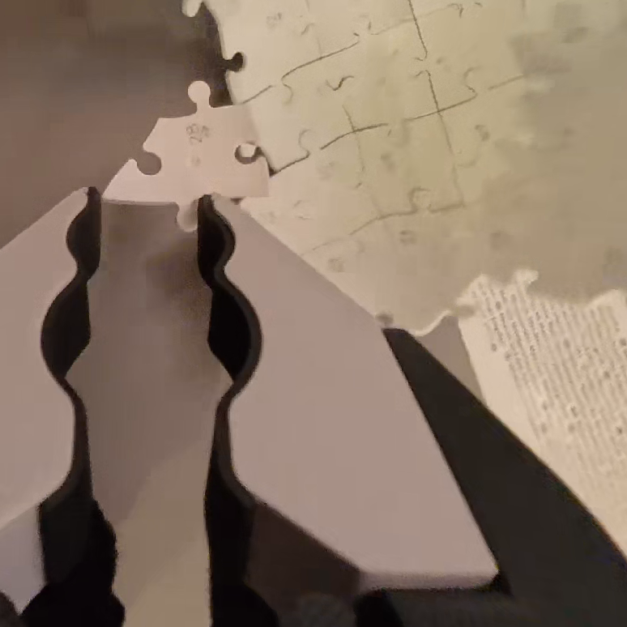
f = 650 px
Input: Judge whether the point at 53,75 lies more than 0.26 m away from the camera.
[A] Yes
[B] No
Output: B
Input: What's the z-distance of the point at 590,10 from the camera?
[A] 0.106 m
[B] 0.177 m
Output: B
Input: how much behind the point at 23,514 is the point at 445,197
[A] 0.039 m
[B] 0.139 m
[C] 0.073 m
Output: B
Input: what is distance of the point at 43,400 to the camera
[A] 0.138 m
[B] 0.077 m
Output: B
